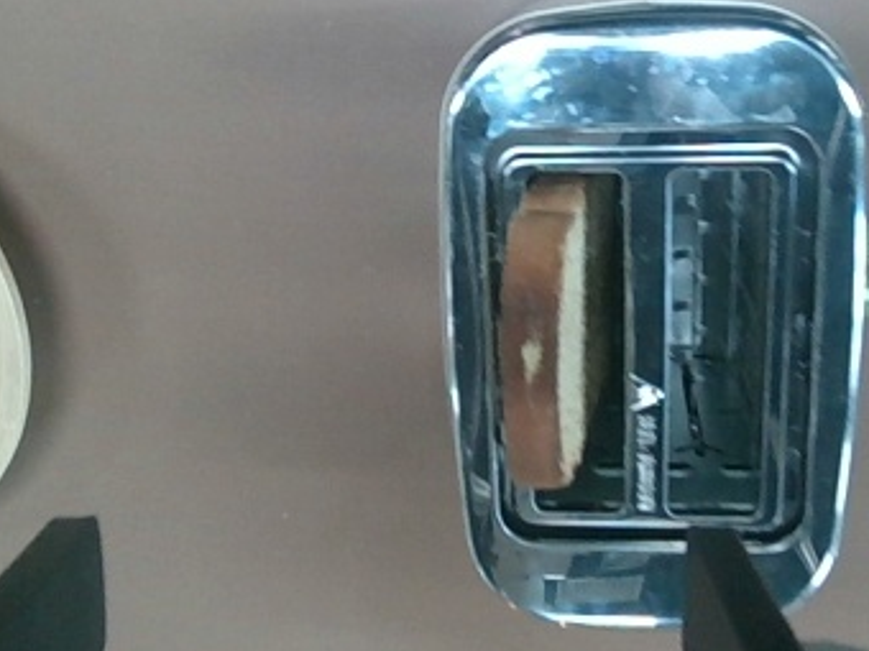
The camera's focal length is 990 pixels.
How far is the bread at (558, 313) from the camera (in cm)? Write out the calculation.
True span ≈ 11.1 cm
Endpoints: (554, 489), (562, 178)
Span in the image = sqrt((562 - 554)^2 + (489 - 178)^2) = 311 px
Distance from the camera = focal length * true span / span in the image = 990 * 11.1 / 311 = 35.3 cm
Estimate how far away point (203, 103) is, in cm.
56.1
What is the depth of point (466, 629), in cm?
61.9
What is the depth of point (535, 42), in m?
0.351
